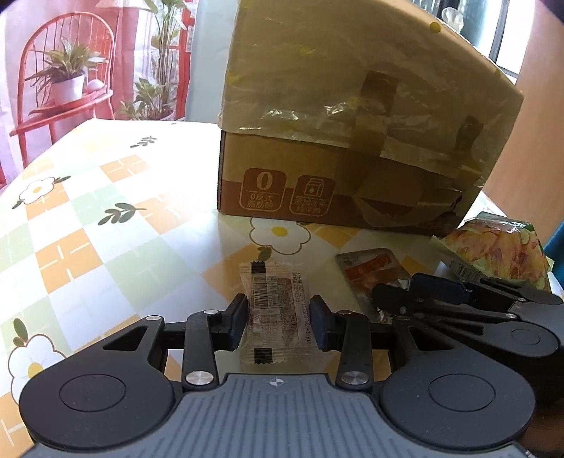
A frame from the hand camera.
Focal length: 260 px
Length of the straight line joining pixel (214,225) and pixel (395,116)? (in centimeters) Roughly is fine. 16
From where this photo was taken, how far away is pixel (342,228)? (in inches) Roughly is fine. 9
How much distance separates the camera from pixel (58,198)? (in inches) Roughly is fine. 7
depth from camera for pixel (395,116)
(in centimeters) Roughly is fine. 16
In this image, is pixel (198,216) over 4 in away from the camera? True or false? True
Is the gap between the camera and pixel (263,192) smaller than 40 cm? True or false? True
